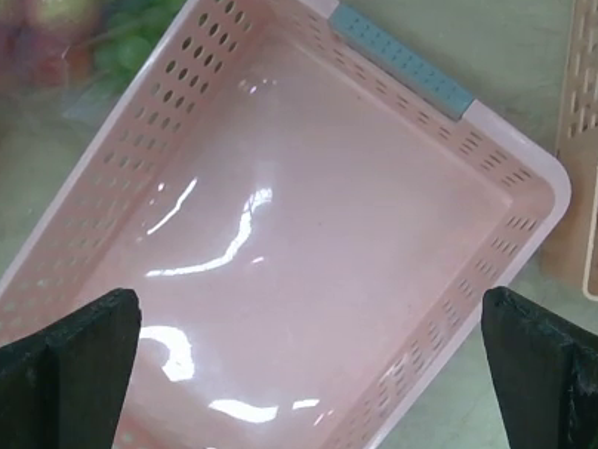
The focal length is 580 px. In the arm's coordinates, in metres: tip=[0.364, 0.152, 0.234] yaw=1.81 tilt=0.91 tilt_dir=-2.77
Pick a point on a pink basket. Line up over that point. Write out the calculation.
Pink basket: at (308, 203)
Spot straight below the gripper: (370, 264)
Error right in the image ~ -0.039 m
Error up in the image ~ 0.038 m
Image right, in the arm's axes = (cos(yaw), sin(yaw)) = (cos(1.81), sin(1.81)) = (-0.237, 0.972)
Image up, in the arm's axes = (-sin(yaw), cos(yaw)) = (-0.972, -0.237)
Move = error right * image right + error up * image up = -0.039 * (-0.237, 0.972) + 0.038 * (-0.972, -0.237) = (-0.028, -0.047) m
New position = tip + move = (0.364, 0.152) + (-0.028, -0.047) = (0.336, 0.105) m
Distance to move = sqrt((-0.028)**2 + (-0.047)**2) = 0.055 m
Lined up to begin with (within 0.02 m)? 0.055 >= 0.02, so no
